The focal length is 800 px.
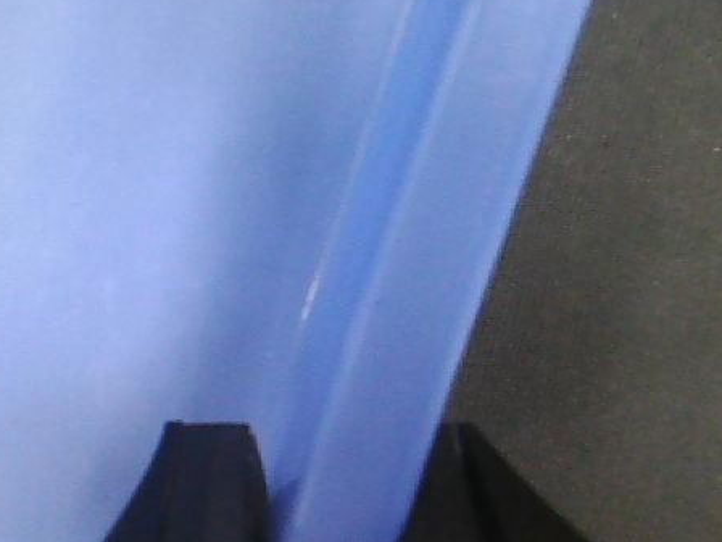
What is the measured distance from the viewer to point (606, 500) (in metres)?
0.268

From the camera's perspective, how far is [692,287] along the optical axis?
0.271 meters

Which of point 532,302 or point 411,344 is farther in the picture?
point 532,302

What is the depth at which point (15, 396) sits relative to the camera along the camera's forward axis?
153 mm

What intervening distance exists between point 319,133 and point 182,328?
47mm

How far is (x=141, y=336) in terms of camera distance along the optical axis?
15.5cm

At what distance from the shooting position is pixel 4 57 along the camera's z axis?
0.146 metres

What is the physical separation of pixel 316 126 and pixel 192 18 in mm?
32

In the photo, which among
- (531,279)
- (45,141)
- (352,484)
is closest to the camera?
(352,484)

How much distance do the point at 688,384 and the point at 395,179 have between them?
0.170 meters

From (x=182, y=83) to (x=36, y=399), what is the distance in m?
0.068

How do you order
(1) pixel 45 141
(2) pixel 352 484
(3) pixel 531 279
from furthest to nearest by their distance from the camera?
(3) pixel 531 279 → (1) pixel 45 141 → (2) pixel 352 484

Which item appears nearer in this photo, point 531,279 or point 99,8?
point 99,8

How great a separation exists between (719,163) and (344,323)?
0.179m

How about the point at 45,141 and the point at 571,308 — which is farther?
the point at 571,308

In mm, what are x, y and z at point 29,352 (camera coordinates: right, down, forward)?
(-64, 16, 152)

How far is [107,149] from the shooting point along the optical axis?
0.151 m

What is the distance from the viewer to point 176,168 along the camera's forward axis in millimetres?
154

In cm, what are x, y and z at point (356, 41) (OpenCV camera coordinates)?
(-0.1, -4.5, 15.7)

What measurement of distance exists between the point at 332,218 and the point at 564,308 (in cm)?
12.8

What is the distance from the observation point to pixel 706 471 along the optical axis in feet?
0.886

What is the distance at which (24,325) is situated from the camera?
0.151 meters

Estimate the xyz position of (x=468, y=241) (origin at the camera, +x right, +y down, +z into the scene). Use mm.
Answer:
(13, -4, 101)
